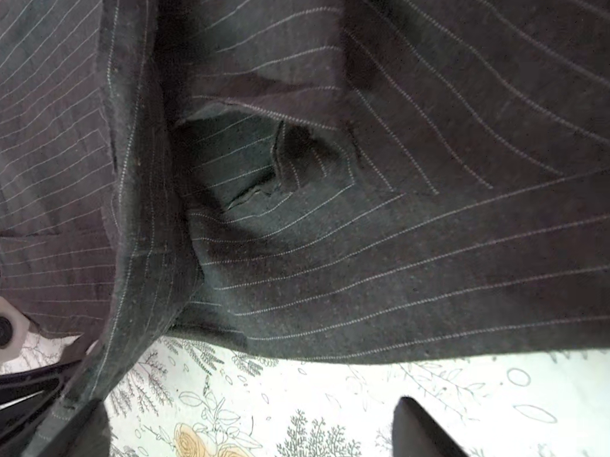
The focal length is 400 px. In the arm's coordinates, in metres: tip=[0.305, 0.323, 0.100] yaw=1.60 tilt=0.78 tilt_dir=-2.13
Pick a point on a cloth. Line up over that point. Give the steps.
Cloth: at (357, 108)
Where the gripper would land: (363, 333)
Offset right in the image ≈ -0.005 m
Offset up in the image ≈ 0.078 m
Image right, in the arm's axes = (cos(yaw), sin(yaw)) = (cos(1.60), sin(1.60)) = (-0.029, 1.000)
Image up, in the arm's axes = (-sin(yaw), cos(yaw)) = (-1.000, -0.029)
Move = offset right × image right + offset up × image up = -0.005 × (-0.029, 1.000) + 0.078 × (-1.000, -0.029) = (-0.078, -0.007) m
Goal = tip + move = (0.305, 0.323) + (-0.078, -0.007) = (0.227, 0.316) m
Distance to move = √((-0.078)² + (-0.007)²) = 0.078 m
Lined up to begin with (within 0.02 m)? 0.078 ≥ 0.02, so no
